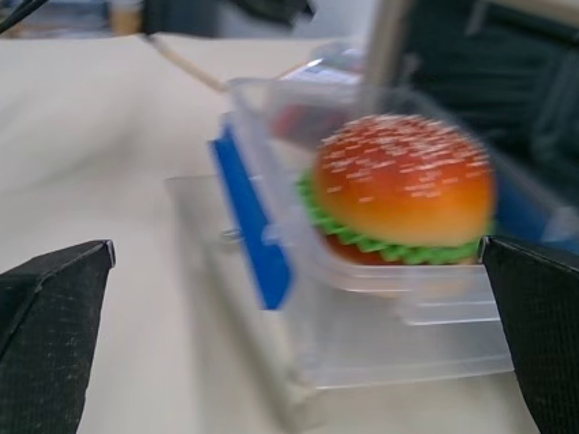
sensor-to-spot at pixel (81, 310) distance	8.4 cm
closer one (the spot at pixel (245, 225), the spot at pixel (63, 293))	the spot at pixel (63, 293)
the spot at pixel (390, 174) camera range	23.0 cm
